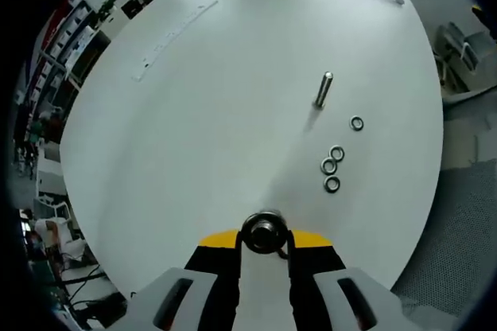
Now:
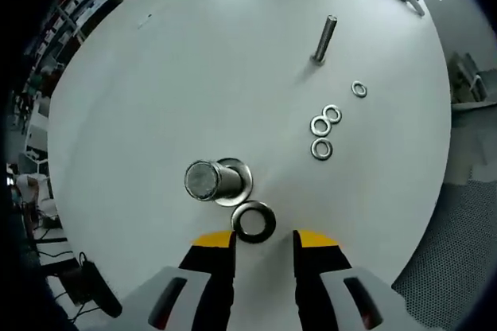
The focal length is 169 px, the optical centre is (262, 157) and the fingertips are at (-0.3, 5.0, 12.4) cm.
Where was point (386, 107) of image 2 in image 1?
[381, 131]
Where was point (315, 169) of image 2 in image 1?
[328, 200]
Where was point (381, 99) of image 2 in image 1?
[376, 126]
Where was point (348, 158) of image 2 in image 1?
[354, 185]
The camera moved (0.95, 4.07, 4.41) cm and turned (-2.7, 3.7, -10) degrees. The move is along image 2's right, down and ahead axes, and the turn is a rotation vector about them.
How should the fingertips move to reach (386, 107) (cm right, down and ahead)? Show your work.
Same point in image 1: (381, 131)
Lens distortion: too large to triangulate
Depth by eye ≈ 14.4 cm
Right of the camera ≈ 13.9 cm
Down from the camera ≈ -5.6 cm
From the fingertips = (right, down, depth) - fingertips = (13.9, -5.6, 14.4) - (-0.3, 5.0, 12.4) = (14.2, -10.6, 2.0) cm
Would closing now pinch that exact spot? no
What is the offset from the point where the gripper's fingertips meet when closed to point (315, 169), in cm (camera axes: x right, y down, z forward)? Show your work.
Same point in image 1: (328, 200)
Lens distortion: too large to triangulate
Depth by eye ≈ 13.6 cm
Right of the camera ≈ 4.4 cm
Down from the camera ≈ 1.1 cm
From the fingertips = (right, down, depth) - fingertips = (4.4, 1.1, 13.6) - (-0.3, 5.0, 12.4) = (4.7, -3.9, 1.2) cm
Would closing now pinch that exact spot? no
